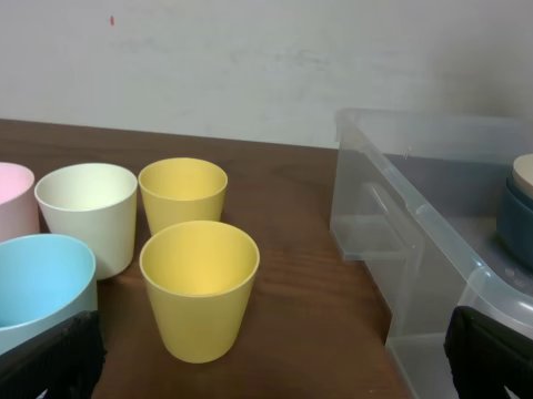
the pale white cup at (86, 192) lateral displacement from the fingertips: 16 cm to the left
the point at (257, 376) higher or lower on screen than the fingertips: lower
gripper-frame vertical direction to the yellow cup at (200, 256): down
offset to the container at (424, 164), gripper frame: 18 cm to the right / 7 cm down / 31 cm forward
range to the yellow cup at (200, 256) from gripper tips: 18 cm
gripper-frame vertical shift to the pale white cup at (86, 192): 6 cm down
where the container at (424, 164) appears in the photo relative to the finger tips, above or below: above
